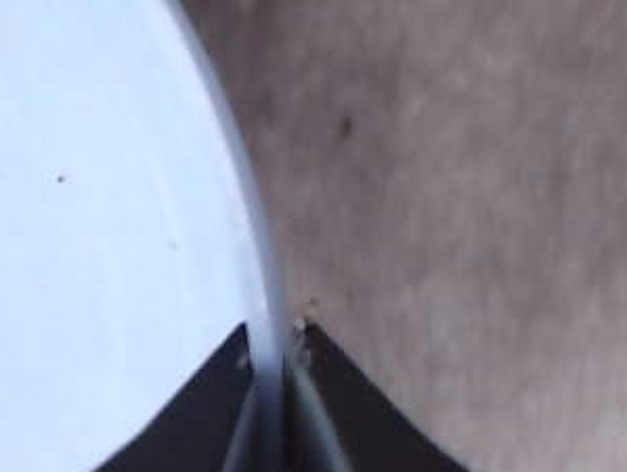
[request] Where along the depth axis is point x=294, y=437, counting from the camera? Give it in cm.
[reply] 11.8
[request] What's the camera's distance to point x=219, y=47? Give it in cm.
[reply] 28.2
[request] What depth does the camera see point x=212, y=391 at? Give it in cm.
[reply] 10.8
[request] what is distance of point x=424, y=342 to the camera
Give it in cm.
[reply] 24.5
